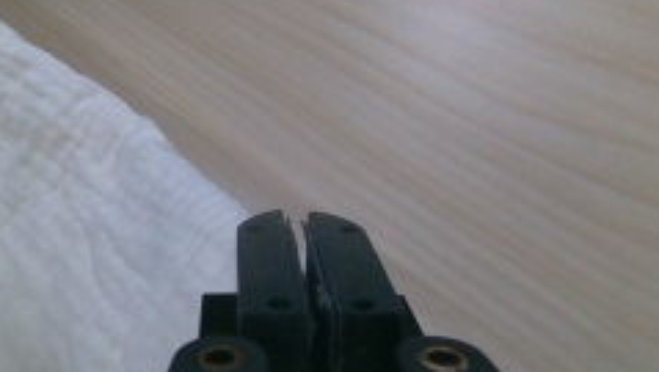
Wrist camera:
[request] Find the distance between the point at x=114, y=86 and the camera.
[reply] 25.8 cm
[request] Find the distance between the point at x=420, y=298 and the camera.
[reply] 17.8 cm
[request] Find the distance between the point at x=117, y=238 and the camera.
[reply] 18.1 cm
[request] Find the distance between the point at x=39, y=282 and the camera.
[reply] 18.2 cm
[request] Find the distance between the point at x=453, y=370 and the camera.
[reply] 6.9 cm
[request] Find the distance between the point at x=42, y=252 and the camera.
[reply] 18.8 cm
